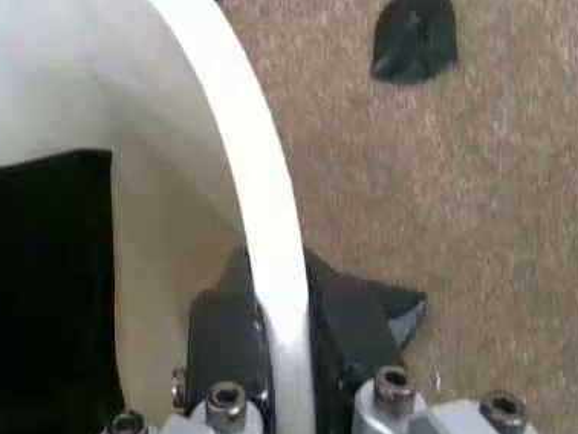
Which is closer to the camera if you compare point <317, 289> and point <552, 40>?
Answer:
point <317, 289>
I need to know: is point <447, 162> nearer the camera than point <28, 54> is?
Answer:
no
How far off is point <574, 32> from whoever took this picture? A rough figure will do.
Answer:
38 cm
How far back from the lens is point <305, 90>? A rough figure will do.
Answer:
43 cm
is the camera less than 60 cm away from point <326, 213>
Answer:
yes
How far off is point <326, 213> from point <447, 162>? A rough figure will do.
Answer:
9 cm
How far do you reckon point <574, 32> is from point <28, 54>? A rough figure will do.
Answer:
36 cm
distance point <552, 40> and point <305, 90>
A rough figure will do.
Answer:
17 cm
